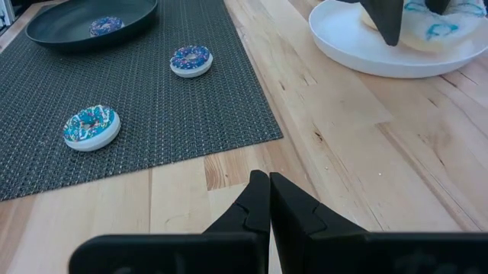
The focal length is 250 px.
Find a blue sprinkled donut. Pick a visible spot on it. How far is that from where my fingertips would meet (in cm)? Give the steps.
Where the fingertips would meet: at (269, 182), depth ≈ 10.9 cm
Blue sprinkled donut: at (105, 25), depth ≈ 36.2 cm
Ahead = object depth − fingertip depth = 36.2 − 10.9 = 25.3 cm
Right of the fingertips ≈ -21.4 cm
Down from the fingertips ≈ -18.6 cm
Distance = √(ahead² + right² + down²) = √(25.3² + (-21.4)² + (-18.6)²) = 38.0 cm
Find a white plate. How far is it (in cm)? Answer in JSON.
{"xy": [349, 42], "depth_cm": 30.6}
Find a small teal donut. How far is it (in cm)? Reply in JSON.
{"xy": [90, 122], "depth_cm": 22.6}
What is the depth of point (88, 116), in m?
0.23
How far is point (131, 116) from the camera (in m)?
0.25
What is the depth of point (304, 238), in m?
0.06
